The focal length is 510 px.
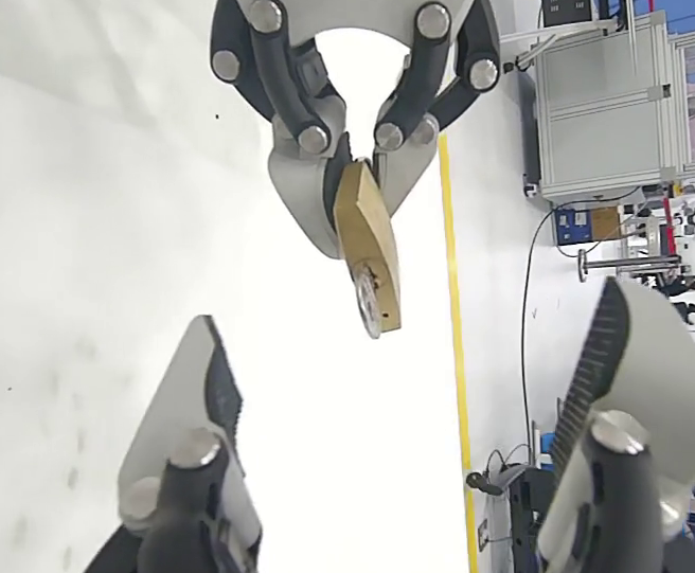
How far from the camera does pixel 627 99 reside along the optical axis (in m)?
2.834

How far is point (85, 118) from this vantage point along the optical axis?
0.205 metres

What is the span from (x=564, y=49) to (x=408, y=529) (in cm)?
335.1

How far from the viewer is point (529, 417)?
2972 millimetres

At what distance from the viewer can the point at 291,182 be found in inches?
6.63

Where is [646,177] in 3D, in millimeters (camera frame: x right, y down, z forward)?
(1754, -651, 2816)

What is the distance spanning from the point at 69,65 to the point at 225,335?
5.15 inches

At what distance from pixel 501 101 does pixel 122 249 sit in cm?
298.5

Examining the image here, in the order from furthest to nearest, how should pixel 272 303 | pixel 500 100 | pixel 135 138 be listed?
1. pixel 500 100
2. pixel 272 303
3. pixel 135 138

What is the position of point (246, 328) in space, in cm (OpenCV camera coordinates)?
(-5.1, 2.0, 26.3)

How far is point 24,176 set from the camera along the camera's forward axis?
185 millimetres

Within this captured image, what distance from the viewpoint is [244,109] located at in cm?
27.2

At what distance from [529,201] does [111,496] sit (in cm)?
330.1

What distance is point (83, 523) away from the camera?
0.189 m

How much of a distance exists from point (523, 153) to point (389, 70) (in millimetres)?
3039

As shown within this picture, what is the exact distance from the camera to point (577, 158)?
9.939 feet

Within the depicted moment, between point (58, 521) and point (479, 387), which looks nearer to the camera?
point (58, 521)

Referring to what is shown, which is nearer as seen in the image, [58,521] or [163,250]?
[58,521]

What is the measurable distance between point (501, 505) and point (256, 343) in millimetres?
2601

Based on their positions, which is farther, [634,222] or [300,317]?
[634,222]

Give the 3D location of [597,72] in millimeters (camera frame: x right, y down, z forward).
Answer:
(1495, -1289, 2909)

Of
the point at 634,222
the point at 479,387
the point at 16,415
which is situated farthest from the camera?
the point at 634,222

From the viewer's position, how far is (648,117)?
2.781 meters
